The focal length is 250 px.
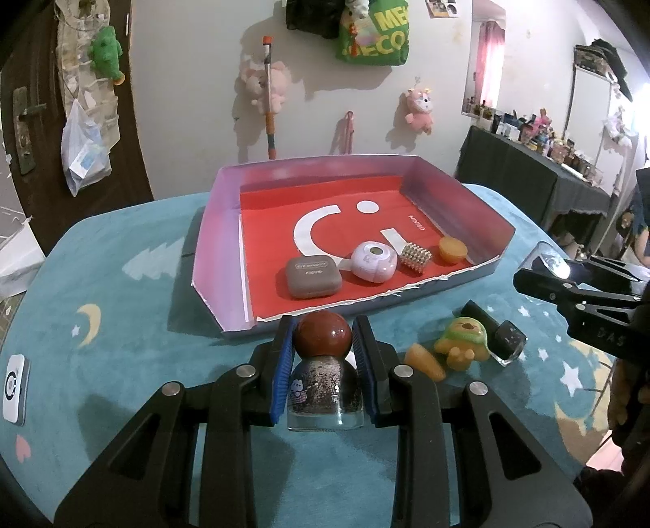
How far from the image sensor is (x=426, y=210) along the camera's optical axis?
365 millimetres

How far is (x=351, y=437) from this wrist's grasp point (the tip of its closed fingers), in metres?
0.09

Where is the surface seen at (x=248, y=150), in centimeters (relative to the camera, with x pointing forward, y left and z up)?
(110.8, 36.6, 53.5)

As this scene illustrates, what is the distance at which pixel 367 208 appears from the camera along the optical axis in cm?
35.6

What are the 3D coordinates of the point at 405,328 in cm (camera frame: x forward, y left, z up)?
(20.9, -7.4, -6.1)

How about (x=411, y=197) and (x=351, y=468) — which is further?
(x=411, y=197)

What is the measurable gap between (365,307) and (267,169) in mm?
232

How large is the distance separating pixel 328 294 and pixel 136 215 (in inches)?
14.55

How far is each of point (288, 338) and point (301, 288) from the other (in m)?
0.12

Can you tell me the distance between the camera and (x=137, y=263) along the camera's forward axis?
257 mm

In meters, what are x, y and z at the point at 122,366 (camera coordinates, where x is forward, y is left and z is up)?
(0.157, 0.181, -0.097)

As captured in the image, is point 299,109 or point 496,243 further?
point 299,109

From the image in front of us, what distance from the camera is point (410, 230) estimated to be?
1.051ft

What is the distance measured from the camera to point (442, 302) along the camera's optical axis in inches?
9.08

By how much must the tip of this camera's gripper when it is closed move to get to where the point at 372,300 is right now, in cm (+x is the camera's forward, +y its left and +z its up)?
(5.7, -3.8, 0.4)

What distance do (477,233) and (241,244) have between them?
0.981 ft

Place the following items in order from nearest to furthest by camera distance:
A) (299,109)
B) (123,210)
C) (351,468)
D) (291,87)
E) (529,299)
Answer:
(351,468)
(529,299)
(123,210)
(291,87)
(299,109)

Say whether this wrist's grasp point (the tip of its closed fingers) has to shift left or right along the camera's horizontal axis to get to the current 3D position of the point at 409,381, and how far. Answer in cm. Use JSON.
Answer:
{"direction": "right", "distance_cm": 2.8}

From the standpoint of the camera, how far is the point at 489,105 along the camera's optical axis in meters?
1.07

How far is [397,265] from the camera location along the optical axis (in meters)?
0.27

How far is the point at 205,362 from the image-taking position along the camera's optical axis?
176 mm

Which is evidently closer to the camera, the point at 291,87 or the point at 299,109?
the point at 291,87

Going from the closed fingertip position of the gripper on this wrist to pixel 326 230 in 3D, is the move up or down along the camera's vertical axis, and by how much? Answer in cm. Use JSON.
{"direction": "up", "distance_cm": 7.1}

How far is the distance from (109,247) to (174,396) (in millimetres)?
361

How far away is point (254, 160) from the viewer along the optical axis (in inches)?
45.28

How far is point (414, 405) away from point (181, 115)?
1312 millimetres

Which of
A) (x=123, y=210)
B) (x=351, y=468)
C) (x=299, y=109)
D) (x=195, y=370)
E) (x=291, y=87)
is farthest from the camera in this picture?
(x=299, y=109)
